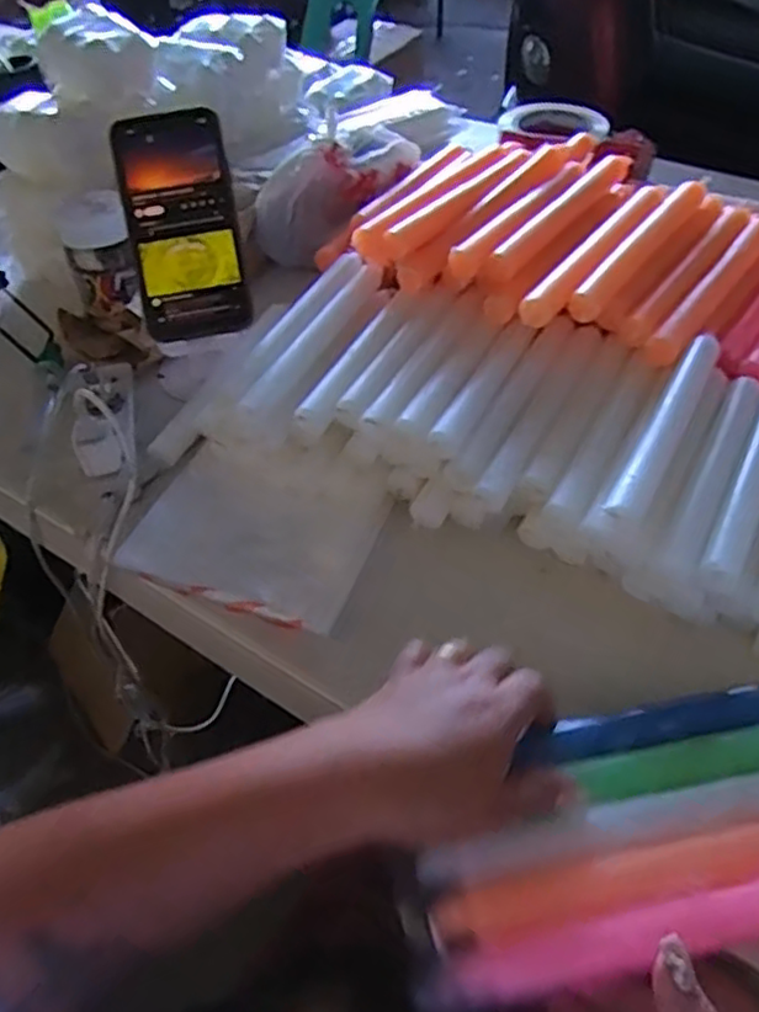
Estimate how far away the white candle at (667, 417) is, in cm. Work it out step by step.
Edges: (715, 339), (616, 521)
Real size across the view ≈ 13.1 cm
Apparent size = √((715 - 616)² + (521 - 339)²) = 207 px
Focal length ≈ 770 px
Depth = focal length × real size / apparent size = 770 × 13.1 / 207 = 48.7 cm
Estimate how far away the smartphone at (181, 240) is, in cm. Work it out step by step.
Edges: (162, 113), (203, 338)
Real size across the view ≈ 16.8 cm
Apparent size = √((203 - 162)² + (338 - 113)²) = 229 px
Depth = focal length × real size / apparent size = 770 × 16.8 / 229 = 56.5 cm
